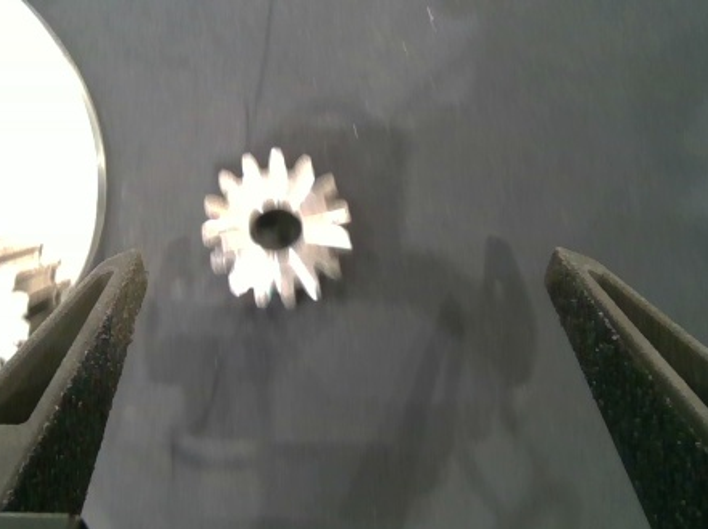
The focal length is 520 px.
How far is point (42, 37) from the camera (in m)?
0.152
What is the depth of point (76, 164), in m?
0.162
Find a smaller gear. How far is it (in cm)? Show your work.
Pixel: (276, 228)
Opposite edges: (214, 249), (345, 205)
Size in pixels = √((345 - 214)² + (249 - 205)²) = 138 px
Physical size ≈ 3.9 cm
Depth = focal length × physical size / size in pixels = 520 × 3.9 / 138 = 14.7 cm
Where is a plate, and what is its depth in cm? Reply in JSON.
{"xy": [2, 177], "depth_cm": 16.2}
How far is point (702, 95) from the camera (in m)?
0.156
